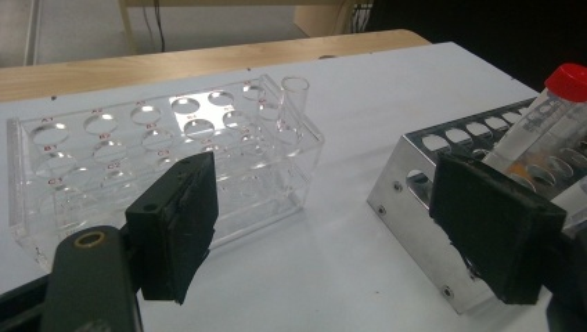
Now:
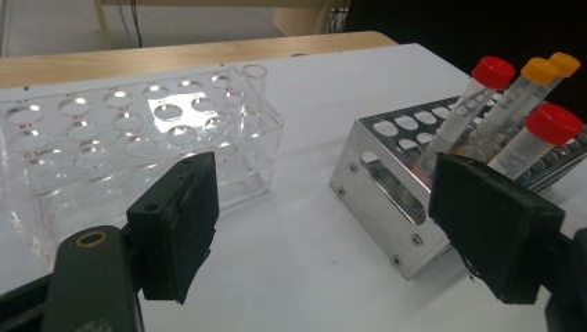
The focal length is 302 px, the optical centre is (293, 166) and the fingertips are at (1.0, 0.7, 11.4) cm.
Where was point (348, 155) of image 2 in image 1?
[391, 172]
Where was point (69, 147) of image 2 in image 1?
[96, 170]
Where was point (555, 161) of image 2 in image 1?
out of view
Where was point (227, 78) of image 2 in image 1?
[259, 88]
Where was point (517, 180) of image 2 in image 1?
out of view
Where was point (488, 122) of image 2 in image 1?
[551, 135]
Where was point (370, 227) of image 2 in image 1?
[415, 252]
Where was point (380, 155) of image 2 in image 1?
[428, 173]
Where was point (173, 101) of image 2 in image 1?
[204, 116]
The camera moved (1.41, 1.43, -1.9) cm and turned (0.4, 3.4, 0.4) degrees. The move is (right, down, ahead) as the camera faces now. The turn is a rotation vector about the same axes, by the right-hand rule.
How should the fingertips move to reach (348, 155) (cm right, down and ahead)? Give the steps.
Match in image 1: (391, 172)
Lens distortion: small
With the camera's turn undone = (391, 172) rotated by (-0.4, -3.4, -0.4) degrees = (372, 173)
Parallax in x = 372 - 348 = 24 px
Pixels from centre = 372 - 293 = 79 px
Depth = (focal length * move right - pixels from centre * move ahead) / parallax = (302 * 1.41 - 79 * (-1.9)) / 24 = (425.82 - (-150.1)) / 24 = 575.92 / 24 = 24.0 cm
Right of the camera = (x - centre x) * depth / focal length = (348 - 293) * 24.0 / 302 = 4.4 cm
Down from the camera = (y - centre y) * depth / focal length = (155 - 166) * 24.0 / 302 = -0.9 cm
From the fingertips = (right, down, depth) - fingertips = (4.4, -0.9, 24.0) - (1.0, 0.7, 11.4) = (3.4, -1.6, 12.6) cm
Would closing now pinch that exact spot? no
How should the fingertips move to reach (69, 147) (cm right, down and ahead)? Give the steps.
Match in image 1: (96, 170)
Lens distortion: small
With the camera's turn undone = (96, 170) rotated by (-0.4, -3.4, -0.4) degrees = (69, 174)
Parallax in y = 174 - 147 = 27 px
Pixels from centre = 174 - 166 = 8 px
Depth = (focal length * move down - pixels from centre * move ahead) / parallax = (302 * 1.43 - 8 * (-1.9)) / 27 = (431.86 - (-15.2)) / 27 = 447.06 / 27 = 16.6 cm
Right of the camera = (x - centre x) * depth / focal length = (69 - 293) * 16.6 / 302 = -12.3 cm
Down from the camera = (y - centre y) * depth / focal length = (147 - 166) * 16.6 / 302 = -1.0 cm
From the fingertips = (right, down, depth) - fingertips = (-12.3, -1.0, 16.6) - (1.0, 0.7, 11.4) = (-13.3, -1.7, 5.2) cm
Would closing now pinch that exact spot? no
